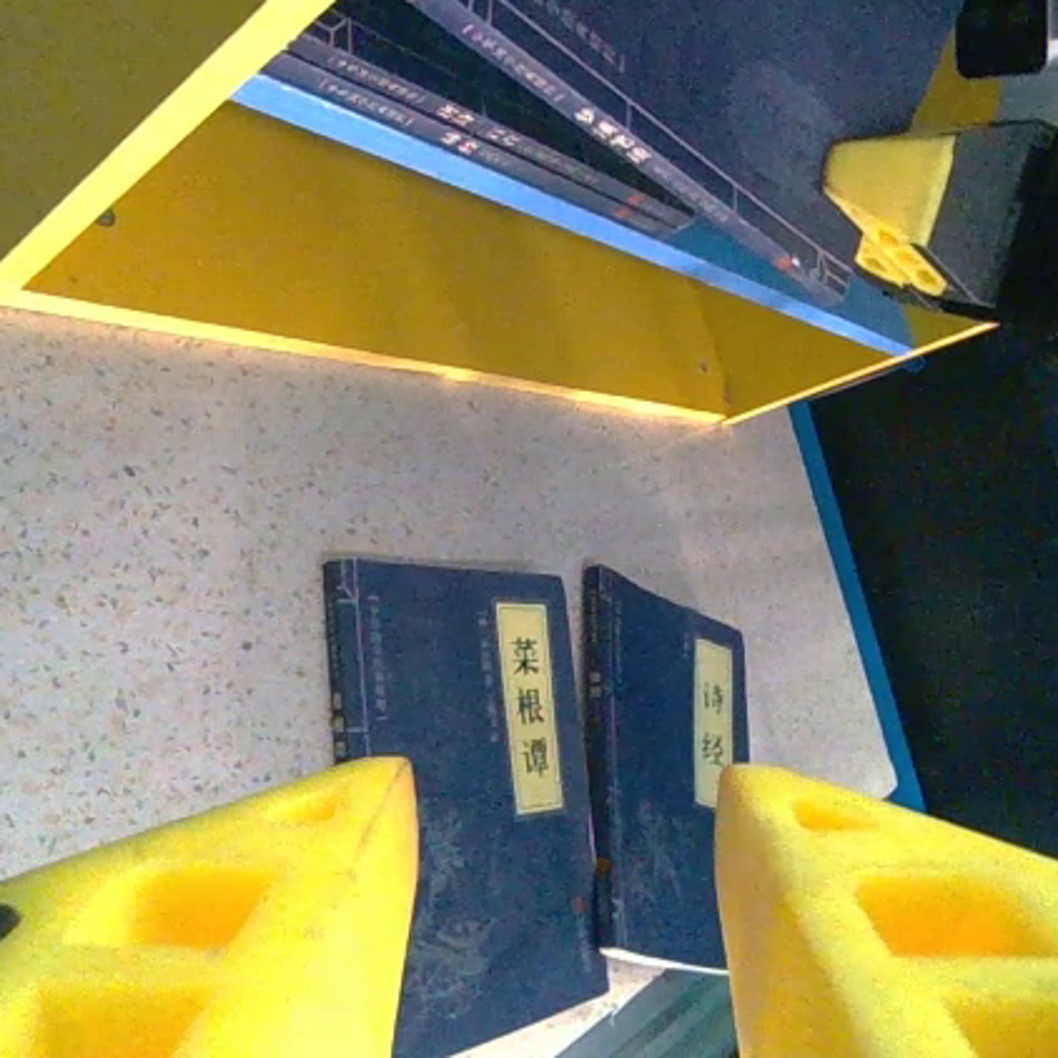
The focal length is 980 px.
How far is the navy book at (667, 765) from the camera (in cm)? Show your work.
Physical span ≈ 18.3 cm
Endpoints: (663, 598), (674, 966)
Span in pixels = sqrt((674 - 663)^2 + (966 - 598)^2) = 368 px
Distance from the camera = focal length * physical span / span in pixels = 980 * 18.3 / 368 = 48.7 cm
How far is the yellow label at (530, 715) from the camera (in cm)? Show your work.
Physical span ≈ 9.0 cm
Endpoints: (520, 605), (539, 810)
Span in pixels = sqrt((539 - 520)^2 + (810 - 605)^2) = 206 px
Distance from the camera = focal length * physical span / span in pixels = 980 * 9.0 / 206 = 42.8 cm
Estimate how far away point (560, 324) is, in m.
0.554
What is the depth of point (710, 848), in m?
0.508
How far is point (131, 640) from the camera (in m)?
0.319
